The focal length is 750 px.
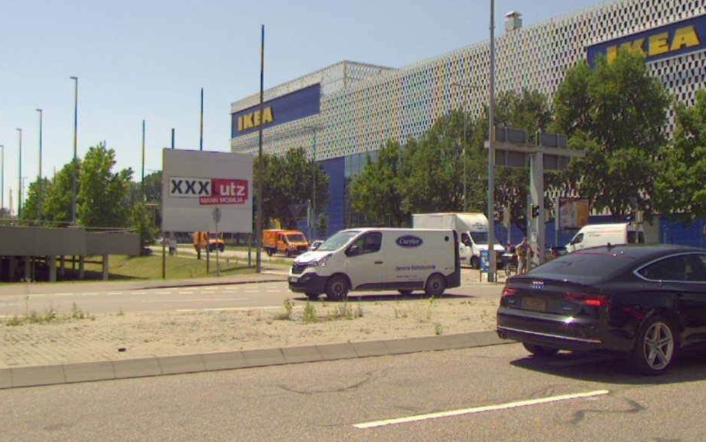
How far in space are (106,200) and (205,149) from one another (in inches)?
1438

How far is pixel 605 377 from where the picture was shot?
7727 millimetres

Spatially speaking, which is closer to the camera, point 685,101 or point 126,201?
point 685,101

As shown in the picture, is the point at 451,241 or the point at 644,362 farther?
the point at 451,241

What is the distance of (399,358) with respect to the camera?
8726 millimetres

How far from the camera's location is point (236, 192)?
41.0 meters

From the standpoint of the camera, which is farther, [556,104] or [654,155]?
[556,104]

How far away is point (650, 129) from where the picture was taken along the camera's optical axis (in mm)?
72408

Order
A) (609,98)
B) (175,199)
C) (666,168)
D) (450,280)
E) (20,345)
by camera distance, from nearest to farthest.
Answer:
(20,345) < (450,280) < (175,199) < (666,168) < (609,98)

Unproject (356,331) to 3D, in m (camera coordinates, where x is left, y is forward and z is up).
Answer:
(-0.04, 9.69, -1.38)

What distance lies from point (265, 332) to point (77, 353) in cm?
247

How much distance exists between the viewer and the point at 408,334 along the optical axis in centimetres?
994

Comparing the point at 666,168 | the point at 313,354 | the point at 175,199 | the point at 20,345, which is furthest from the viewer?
the point at 666,168

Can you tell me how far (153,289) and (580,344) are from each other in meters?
16.1

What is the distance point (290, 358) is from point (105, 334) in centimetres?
246

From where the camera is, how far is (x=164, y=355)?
8.09m

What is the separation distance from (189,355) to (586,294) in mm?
4365

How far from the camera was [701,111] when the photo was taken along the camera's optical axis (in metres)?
62.9

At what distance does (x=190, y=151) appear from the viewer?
3982cm

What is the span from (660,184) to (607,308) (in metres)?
61.3

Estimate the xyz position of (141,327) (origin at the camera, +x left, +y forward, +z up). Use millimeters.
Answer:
(2892, 10048, -1393)

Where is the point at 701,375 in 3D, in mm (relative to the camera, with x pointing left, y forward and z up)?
(-3588, 7894, -1534)

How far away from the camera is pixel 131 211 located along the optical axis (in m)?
60.9
